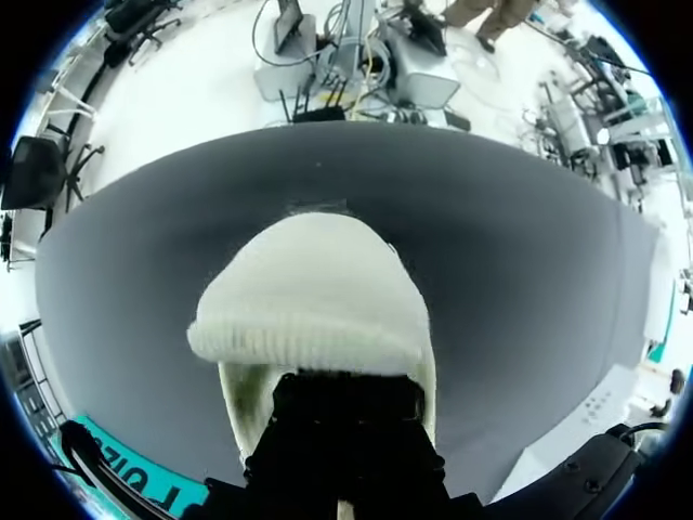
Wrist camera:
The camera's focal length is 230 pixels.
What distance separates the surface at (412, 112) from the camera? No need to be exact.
29 inches
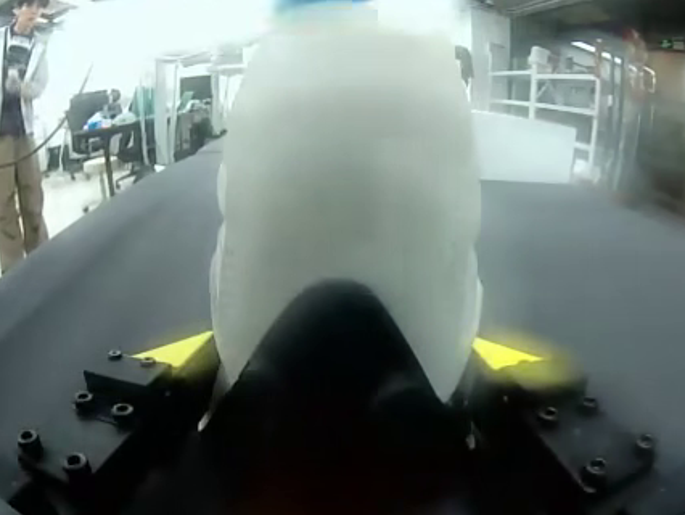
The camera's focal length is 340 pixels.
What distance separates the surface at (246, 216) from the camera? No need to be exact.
3 inches
